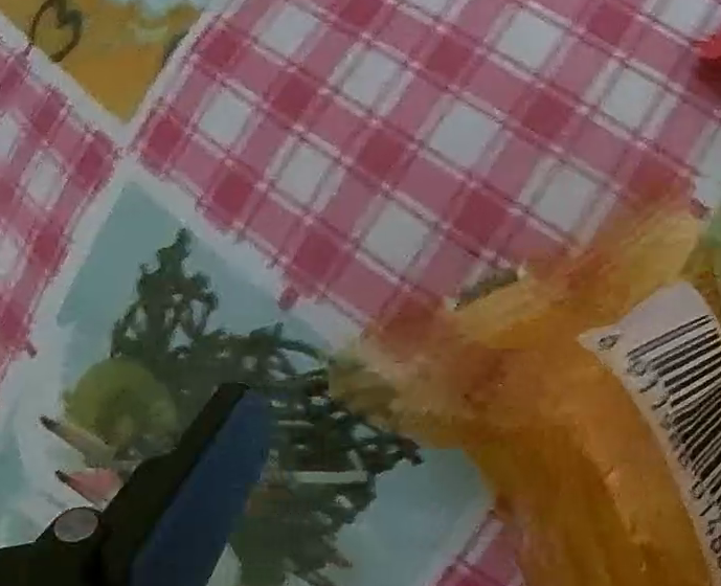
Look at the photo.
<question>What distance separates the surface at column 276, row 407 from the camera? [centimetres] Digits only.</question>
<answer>14</answer>
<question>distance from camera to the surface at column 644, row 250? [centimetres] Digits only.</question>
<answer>12</answer>
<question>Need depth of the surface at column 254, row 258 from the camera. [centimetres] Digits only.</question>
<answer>15</answer>
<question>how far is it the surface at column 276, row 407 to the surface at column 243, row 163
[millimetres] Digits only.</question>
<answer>57</answer>
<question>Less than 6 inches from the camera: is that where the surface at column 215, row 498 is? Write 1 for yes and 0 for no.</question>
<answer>1</answer>
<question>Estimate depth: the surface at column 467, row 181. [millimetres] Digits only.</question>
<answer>134</answer>
